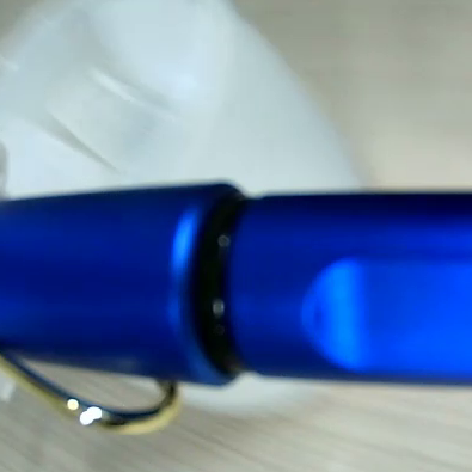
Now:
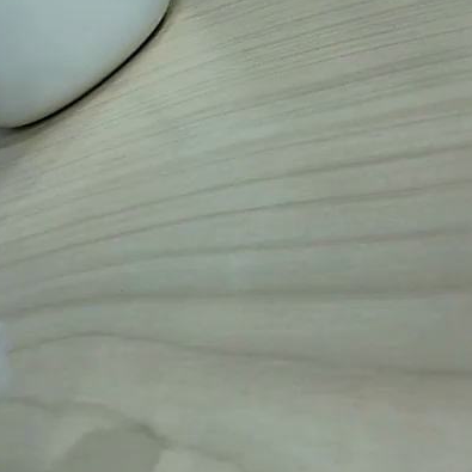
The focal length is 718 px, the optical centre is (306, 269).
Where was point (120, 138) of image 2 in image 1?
out of view
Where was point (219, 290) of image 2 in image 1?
out of view
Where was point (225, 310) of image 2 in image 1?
out of view
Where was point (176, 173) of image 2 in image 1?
out of view
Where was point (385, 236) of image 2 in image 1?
out of view
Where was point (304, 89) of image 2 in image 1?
out of view
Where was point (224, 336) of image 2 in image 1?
out of view
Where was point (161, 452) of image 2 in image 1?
out of view
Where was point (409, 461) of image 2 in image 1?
out of view
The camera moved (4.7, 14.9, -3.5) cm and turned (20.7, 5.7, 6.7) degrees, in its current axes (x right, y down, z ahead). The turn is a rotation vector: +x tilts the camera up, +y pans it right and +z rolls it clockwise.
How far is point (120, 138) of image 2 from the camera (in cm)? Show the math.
In image 1: out of view, so can't triangulate
Depth ≈ 15.5 cm
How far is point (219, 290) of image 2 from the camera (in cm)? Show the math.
In image 1: out of view, so can't triangulate
Depth ≈ 10.4 cm
